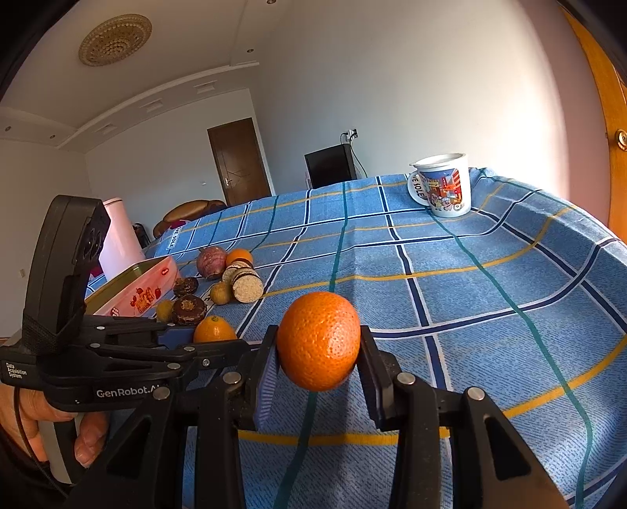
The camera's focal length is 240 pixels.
- For this image, is the point at <321, 238> less than 30 cm away from the camera? (Y/N)
- N
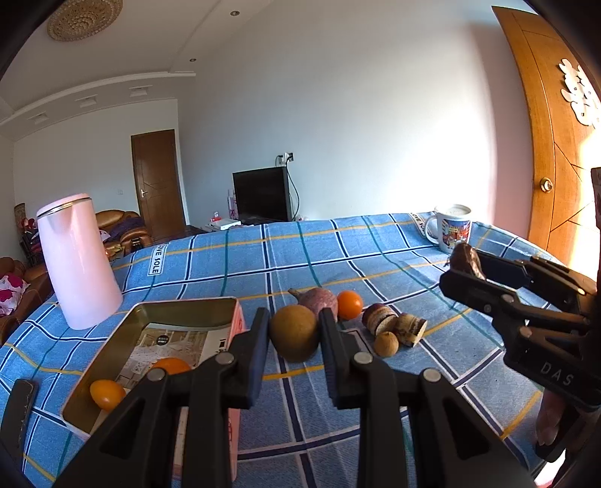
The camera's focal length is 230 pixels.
- For this image, is the point at <127, 134> less than 650 cm away from the camera? (Y/N)
- Y
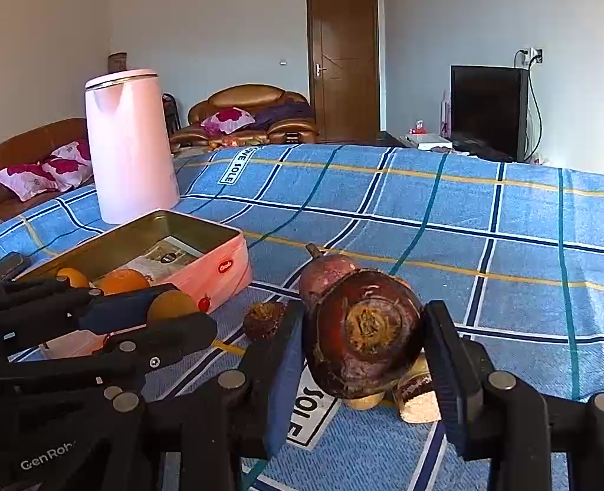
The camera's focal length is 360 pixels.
- For this image, is the point at <104, 6> less than 200 cm away from the camera? (Y/N)
- N
